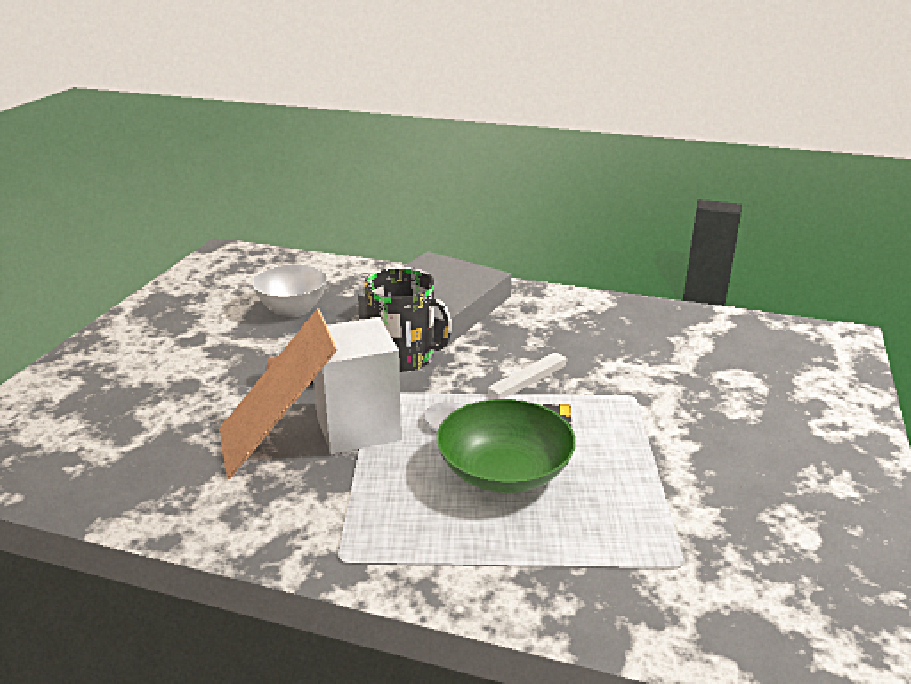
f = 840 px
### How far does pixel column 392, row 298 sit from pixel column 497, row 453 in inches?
10.4 inches

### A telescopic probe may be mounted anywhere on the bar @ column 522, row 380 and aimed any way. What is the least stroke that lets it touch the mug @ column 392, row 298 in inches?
3.8 inches

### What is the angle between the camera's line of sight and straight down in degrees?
60°

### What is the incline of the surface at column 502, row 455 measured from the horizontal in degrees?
1°

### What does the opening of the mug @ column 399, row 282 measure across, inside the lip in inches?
3.7 inches

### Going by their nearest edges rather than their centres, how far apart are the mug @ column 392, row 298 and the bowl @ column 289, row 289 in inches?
5.0 inches

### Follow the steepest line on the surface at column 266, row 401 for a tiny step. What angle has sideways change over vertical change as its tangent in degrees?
43°

